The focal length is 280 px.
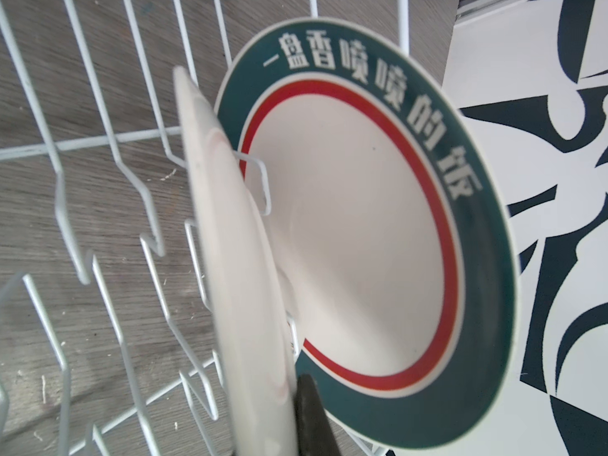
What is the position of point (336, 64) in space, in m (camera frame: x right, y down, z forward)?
(0.011, -0.056, 0.102)

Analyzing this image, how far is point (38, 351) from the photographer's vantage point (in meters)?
0.149

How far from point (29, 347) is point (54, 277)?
1.51 inches

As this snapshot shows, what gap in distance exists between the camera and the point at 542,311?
34.9 centimetres

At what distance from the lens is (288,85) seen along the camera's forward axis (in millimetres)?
117

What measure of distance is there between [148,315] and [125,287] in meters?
0.024

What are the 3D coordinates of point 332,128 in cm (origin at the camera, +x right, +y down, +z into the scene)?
(1.1, -3.8, 11.5)

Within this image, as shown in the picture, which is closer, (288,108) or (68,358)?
(288,108)

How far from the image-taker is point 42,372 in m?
0.151

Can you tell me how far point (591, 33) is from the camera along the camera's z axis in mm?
340

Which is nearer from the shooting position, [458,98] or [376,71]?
[376,71]

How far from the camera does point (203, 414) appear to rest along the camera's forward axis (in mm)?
221

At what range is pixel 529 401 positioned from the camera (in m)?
0.349

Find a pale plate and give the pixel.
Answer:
(233, 256)

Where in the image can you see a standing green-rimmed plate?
(372, 242)

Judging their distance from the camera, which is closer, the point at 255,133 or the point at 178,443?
the point at 255,133

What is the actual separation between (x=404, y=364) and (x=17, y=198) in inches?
7.99

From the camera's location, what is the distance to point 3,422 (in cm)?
14.4

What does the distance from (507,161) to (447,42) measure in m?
0.167
